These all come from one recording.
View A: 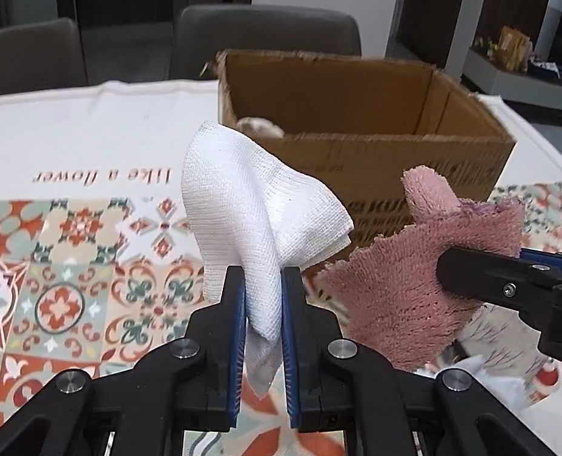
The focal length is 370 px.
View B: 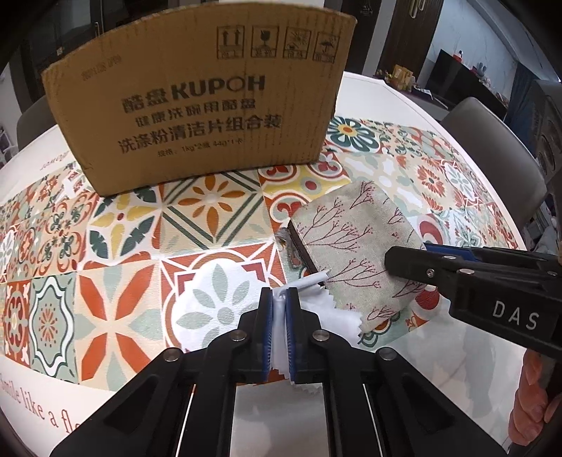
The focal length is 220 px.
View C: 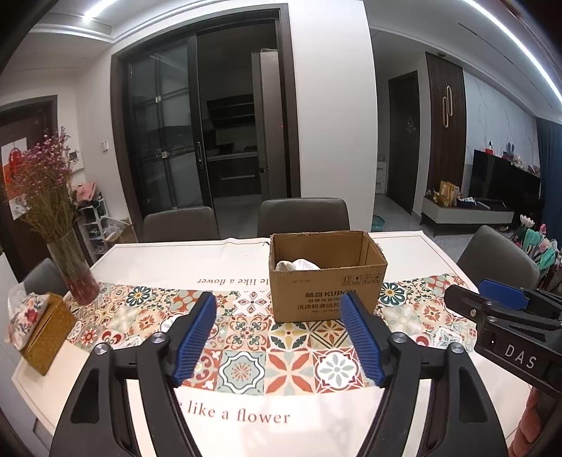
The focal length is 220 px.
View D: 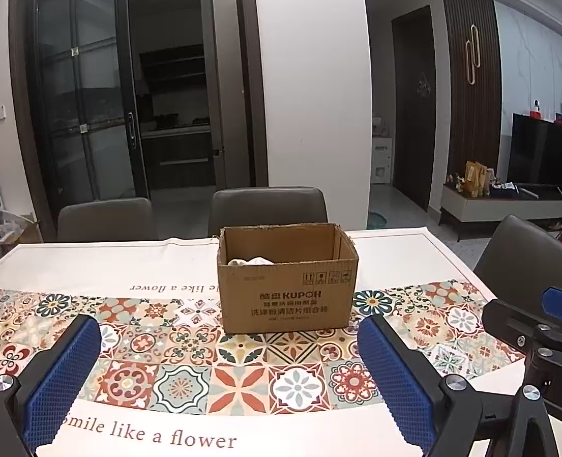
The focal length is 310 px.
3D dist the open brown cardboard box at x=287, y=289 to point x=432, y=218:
284 centimeters
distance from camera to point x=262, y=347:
52 centimeters
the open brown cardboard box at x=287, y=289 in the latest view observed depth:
51 centimeters
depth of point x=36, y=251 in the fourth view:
81 centimeters
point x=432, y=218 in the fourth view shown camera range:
289 centimeters
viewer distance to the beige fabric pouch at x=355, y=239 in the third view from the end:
15 centimeters
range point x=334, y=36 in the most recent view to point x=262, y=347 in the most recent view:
153 centimeters
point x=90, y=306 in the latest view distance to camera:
59 centimeters
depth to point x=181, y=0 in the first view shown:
136 centimeters
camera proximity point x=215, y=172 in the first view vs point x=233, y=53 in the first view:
point x=215, y=172 in the first view
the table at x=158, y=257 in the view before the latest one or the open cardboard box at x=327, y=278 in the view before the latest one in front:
the open cardboard box
